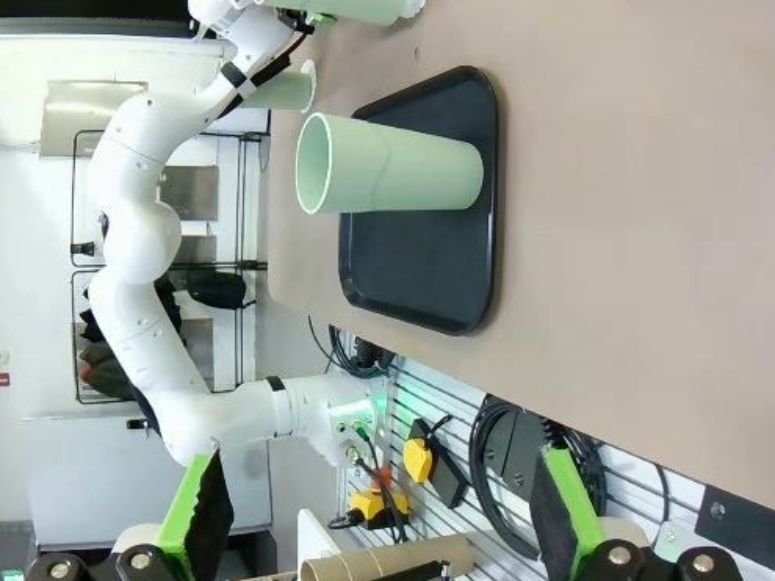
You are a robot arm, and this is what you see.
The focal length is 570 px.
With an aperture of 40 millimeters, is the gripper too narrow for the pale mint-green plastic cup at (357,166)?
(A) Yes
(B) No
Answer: A
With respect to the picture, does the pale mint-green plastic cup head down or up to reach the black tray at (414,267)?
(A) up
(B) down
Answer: B
